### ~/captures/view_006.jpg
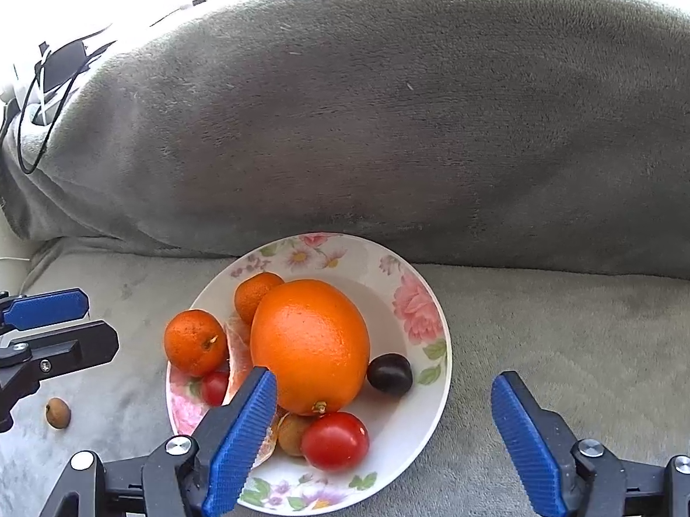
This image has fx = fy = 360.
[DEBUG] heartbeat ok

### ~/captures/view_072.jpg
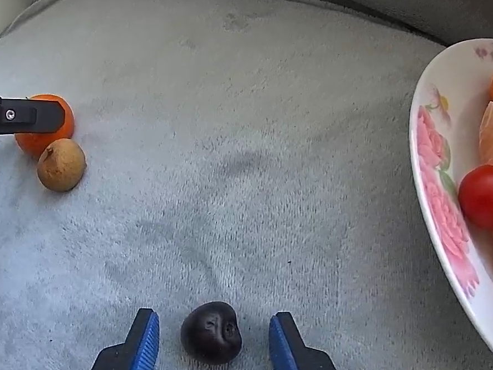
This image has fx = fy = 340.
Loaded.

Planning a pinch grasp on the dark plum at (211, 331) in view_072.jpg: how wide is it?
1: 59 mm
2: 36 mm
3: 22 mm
3
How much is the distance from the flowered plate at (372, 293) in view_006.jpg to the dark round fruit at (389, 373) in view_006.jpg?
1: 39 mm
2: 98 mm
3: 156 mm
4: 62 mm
4
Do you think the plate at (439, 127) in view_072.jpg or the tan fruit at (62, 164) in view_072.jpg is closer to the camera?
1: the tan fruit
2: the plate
2
